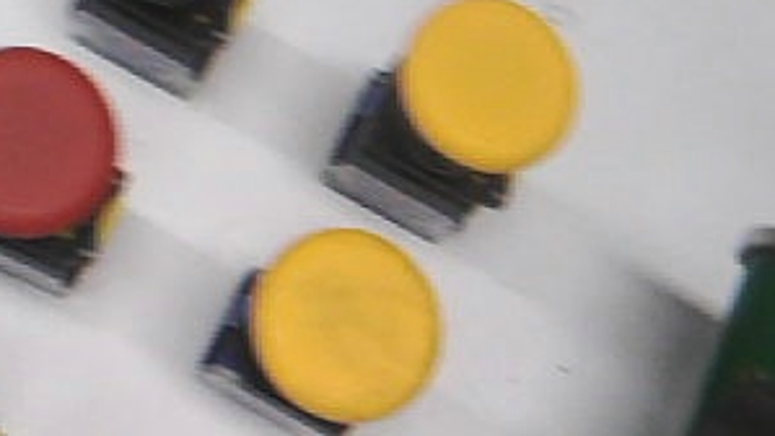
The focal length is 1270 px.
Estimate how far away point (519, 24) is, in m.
0.271
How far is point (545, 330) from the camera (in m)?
0.333
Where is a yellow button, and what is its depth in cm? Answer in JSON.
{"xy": [346, 312], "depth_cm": 25.0}
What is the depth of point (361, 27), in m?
0.346
